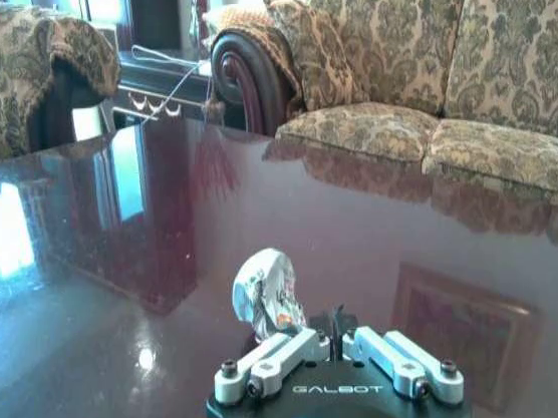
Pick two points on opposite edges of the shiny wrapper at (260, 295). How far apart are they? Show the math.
Physical size ≈ 4.7 cm
Edges: (233, 302), (293, 288)
Apparent size = √((293 − 233)² + (302 − 288)²) = 62 px
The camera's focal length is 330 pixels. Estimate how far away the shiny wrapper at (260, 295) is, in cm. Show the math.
Depth = focal length × physical size ÷ apparent size = 330 × 4.7 ÷ 62 = 25.0 cm
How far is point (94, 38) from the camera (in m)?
1.06
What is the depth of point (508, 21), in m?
1.41
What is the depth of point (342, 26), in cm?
165.3
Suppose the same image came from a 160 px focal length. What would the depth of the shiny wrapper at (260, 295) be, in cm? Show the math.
Depth = focal length × physical size ÷ apparent size = 160 × 4.7 ÷ 62 = 12.1 cm
